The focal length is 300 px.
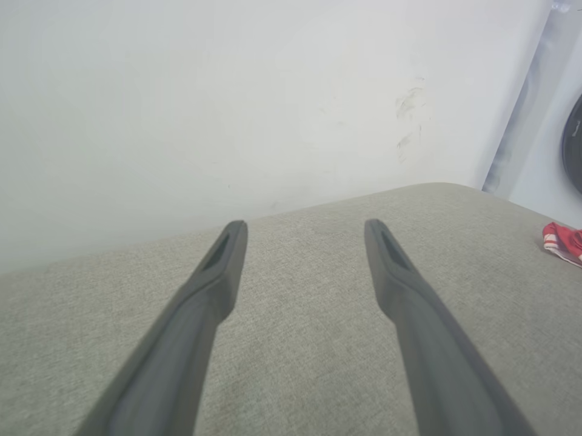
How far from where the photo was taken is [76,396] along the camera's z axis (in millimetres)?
164

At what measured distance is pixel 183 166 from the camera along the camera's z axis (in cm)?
47.8

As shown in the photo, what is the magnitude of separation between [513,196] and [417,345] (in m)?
1.089

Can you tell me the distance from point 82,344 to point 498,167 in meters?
1.169

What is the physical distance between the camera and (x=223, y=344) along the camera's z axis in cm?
19.6

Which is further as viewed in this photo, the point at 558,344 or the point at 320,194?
the point at 320,194

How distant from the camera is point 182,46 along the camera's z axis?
0.402m

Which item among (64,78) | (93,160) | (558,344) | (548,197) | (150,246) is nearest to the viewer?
(558,344)

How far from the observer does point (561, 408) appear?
0.160 metres

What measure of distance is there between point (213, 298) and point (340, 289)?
182 millimetres

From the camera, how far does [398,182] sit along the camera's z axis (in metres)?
0.761

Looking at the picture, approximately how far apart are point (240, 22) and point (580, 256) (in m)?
0.522

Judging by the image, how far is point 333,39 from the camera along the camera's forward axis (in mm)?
497

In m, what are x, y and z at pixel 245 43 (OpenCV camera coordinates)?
(-0.067, -0.260, 0.437)

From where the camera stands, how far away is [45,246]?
438mm

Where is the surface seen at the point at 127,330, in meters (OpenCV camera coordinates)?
(-0.107, 0.074, 0.204)

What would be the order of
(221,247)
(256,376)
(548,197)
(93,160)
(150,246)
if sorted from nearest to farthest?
1. (221,247)
2. (256,376)
3. (150,246)
4. (93,160)
5. (548,197)

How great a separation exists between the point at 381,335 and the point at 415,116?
24.65 inches

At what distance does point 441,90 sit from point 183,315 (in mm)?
799

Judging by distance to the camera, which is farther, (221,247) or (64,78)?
(64,78)

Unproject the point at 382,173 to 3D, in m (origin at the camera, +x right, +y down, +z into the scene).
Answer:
(0.227, -0.111, 0.717)

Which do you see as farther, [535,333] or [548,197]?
[548,197]

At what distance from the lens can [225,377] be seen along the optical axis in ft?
0.577
